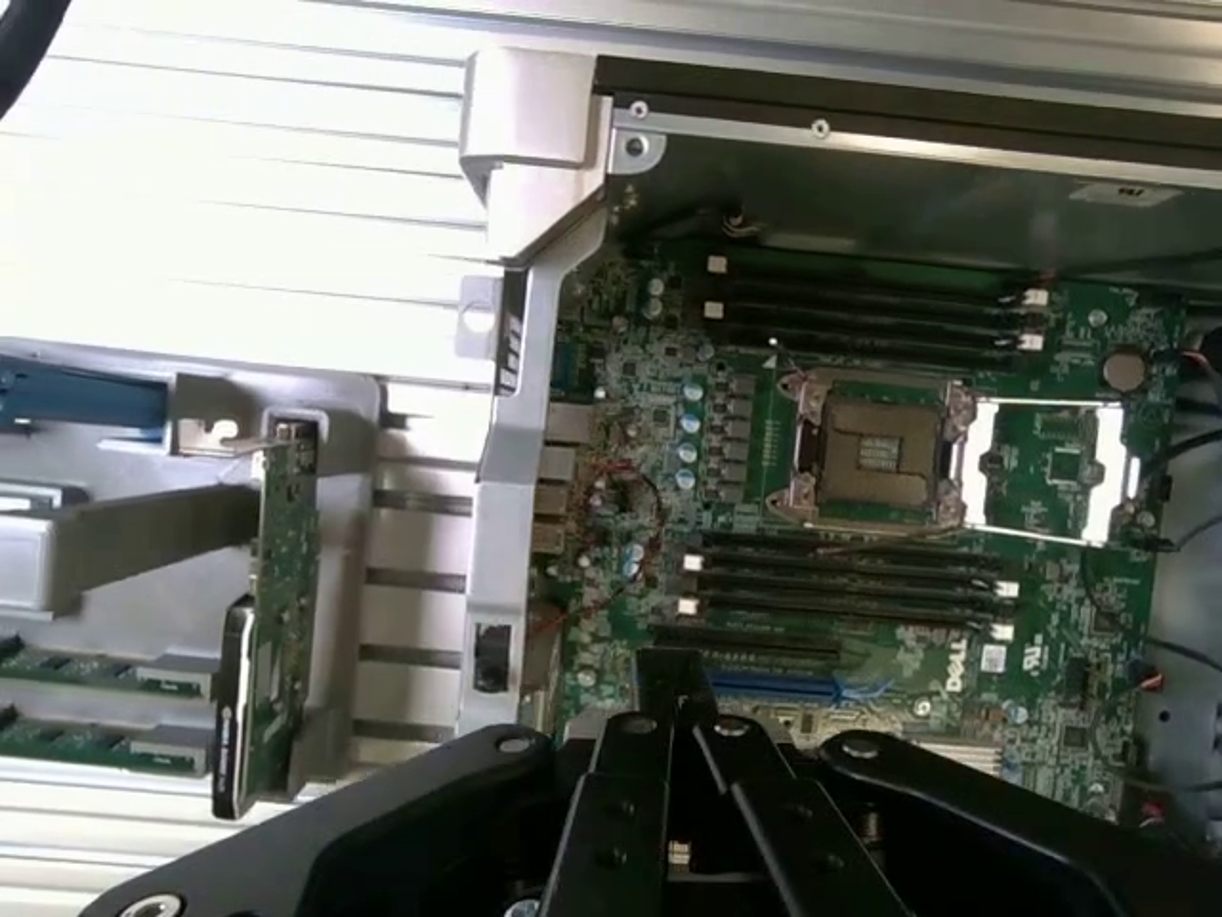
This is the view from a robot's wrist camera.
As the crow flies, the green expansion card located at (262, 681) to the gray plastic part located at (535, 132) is 239 mm.
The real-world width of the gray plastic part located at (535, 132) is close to 40 mm.
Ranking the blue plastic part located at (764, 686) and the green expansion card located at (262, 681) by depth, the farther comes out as the blue plastic part.
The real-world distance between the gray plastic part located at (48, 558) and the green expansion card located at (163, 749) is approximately 164 mm.
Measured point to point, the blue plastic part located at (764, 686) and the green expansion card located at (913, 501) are 113 mm apart.
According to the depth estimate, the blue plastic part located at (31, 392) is 255 mm from the camera.
